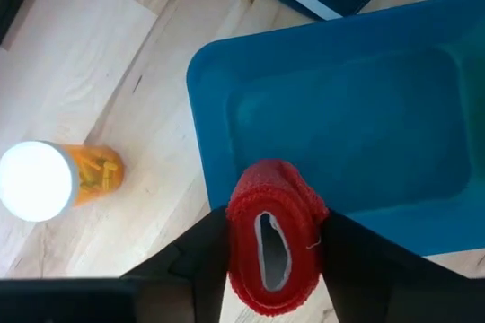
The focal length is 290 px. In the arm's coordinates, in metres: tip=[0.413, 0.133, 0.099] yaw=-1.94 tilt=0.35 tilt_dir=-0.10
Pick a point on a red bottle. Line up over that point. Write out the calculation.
Red bottle: pixel (271, 241)
Where the gripper would land: (274, 215)
Error right in the image ≈ -0.001 m
Error up in the image ≈ -0.004 m
Image right, in the arm's axes = (cos(yaw), sin(yaw)) = (cos(-1.94), sin(-1.94)) = (-0.361, -0.933)
Image up, in the arm's axes = (-sin(yaw), cos(yaw)) = (0.933, -0.361)
Move = error right × image right + error up × image up = -0.001 × (-0.361, -0.933) + (-0.004) × (0.933, -0.361) = (-0.003, 0.002) m
Target = tip + move = (0.413, 0.133) + (-0.003, 0.002) = (0.410, 0.135) m
Length of the move = √((-0.003)² + 0.002²) = 0.004 m
Already lined up (within 0.02 m)? 0.004 < 0.02, so yes
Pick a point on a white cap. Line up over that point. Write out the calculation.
White cap: pixel (53, 179)
Where the gripper would land: (274, 215)
Error right in the image ≈ -0.121 m
Error up in the image ≈ 0.011 m
Image right, in the arm's axes = (cos(yaw), sin(yaw)) = (cos(-1.94), sin(-1.94)) = (-0.361, -0.933)
Image up, in the arm's axes = (-sin(yaw), cos(yaw)) = (0.933, -0.361)
Move = error right × image right + error up × image up = -0.121 × (-0.361, -0.933) + 0.011 × (0.933, -0.361) = (0.054, 0.109) m
Target = tip + move = (0.413, 0.133) + (0.054, 0.109) = (0.467, 0.242) m
Length of the move = √(0.054² + 0.109²) = 0.122 m
Already lined up (within 0.02 m)? 0.122 ≥ 0.02, so no
